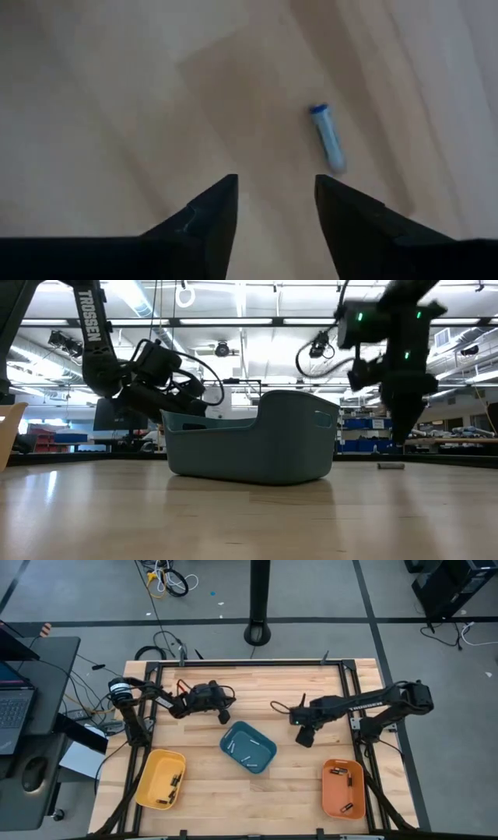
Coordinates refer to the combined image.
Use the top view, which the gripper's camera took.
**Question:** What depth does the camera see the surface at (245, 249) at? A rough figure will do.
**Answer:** The z-distance from the camera to the surface at (245, 249) is 16 centimetres.

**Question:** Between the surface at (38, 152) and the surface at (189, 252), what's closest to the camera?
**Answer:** Depth-wise, of the surface at (38, 152) and the surface at (189, 252), the nearer is the surface at (189, 252).

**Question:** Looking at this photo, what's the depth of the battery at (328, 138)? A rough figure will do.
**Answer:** From the viewpoint of this photo, the battery at (328, 138) is 15 centimetres away.

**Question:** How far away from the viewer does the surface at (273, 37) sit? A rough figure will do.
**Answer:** From the viewpoint of this photo, the surface at (273, 37) is 14 centimetres away.

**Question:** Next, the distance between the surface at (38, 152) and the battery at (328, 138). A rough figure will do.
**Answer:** The Euclidean distance from the surface at (38, 152) to the battery at (328, 138) measures 17 centimetres.

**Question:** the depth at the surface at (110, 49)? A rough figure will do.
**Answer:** The depth of the surface at (110, 49) is 13 centimetres.

